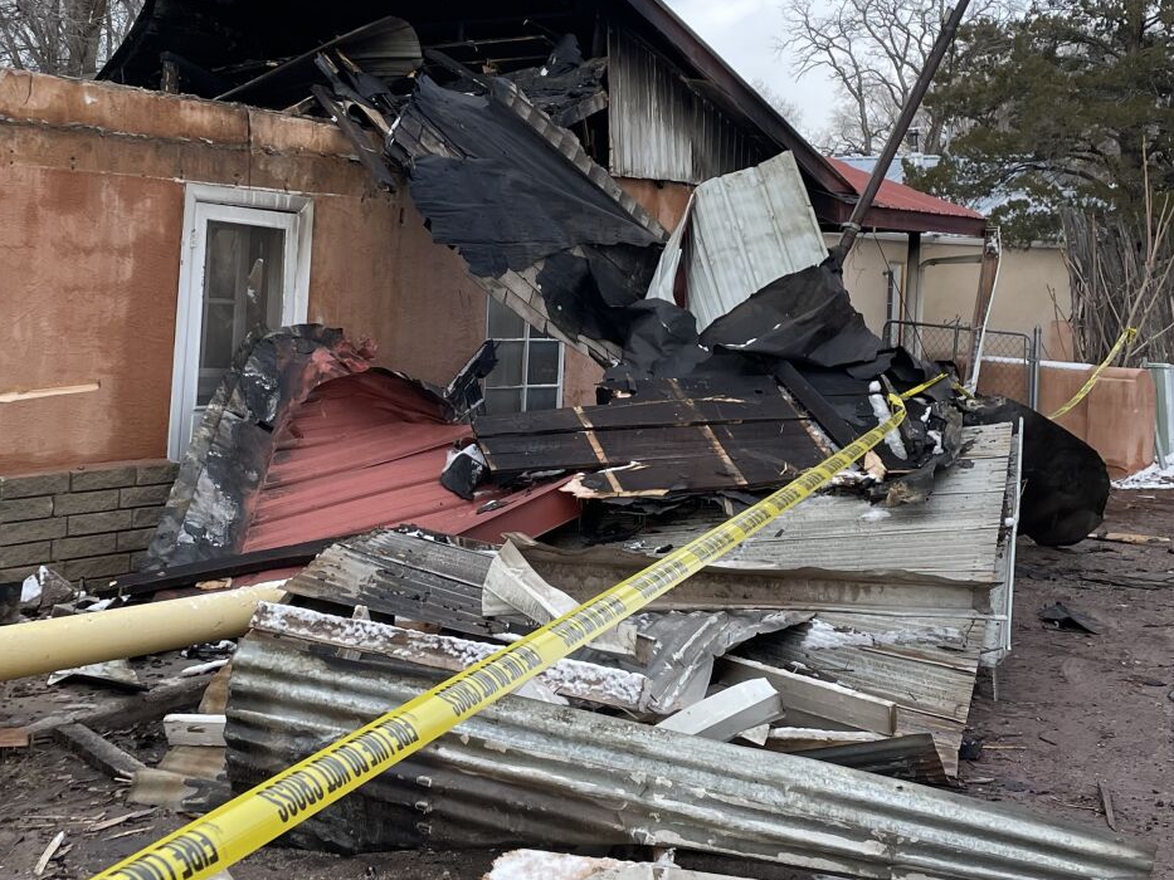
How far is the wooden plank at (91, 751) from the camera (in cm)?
477.7
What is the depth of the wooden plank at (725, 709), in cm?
408.2
